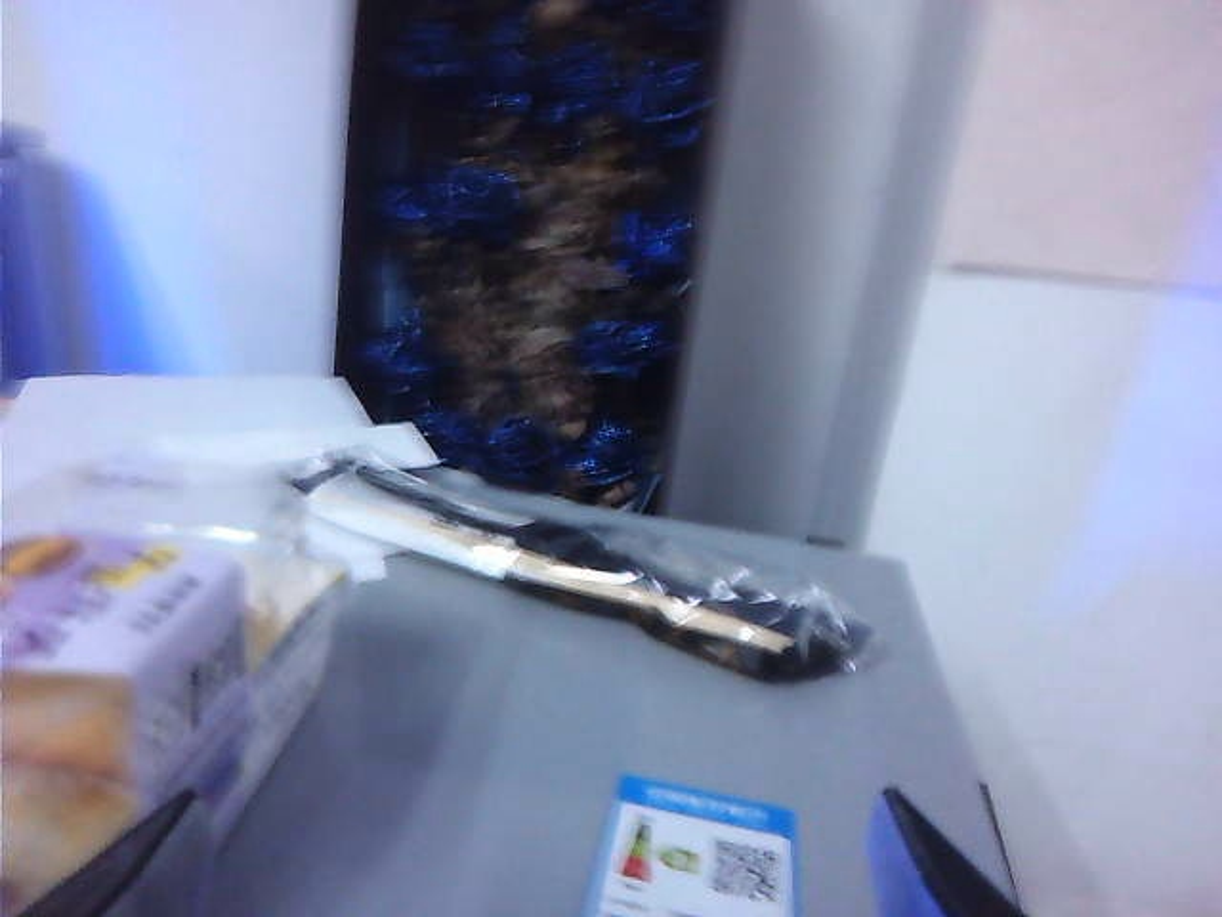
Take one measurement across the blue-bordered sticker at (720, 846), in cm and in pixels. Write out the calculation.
True size ≈ 4.7 cm
Edge pixels: (602, 846), (795, 846)
Size in pixels = 795 - 602 = 193 px
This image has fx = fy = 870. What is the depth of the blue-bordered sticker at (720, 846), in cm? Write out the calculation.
Distance = focal length · true size / size in pixels = 870 · 4.7 / 193 = 21.2 cm
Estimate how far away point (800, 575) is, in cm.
33.1
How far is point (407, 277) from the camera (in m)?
0.542
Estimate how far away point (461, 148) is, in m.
0.532
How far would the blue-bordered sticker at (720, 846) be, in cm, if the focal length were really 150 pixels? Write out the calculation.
Distance = focal length · true size / size in pixels = 150 · 4.7 / 193 = 3.7 cm
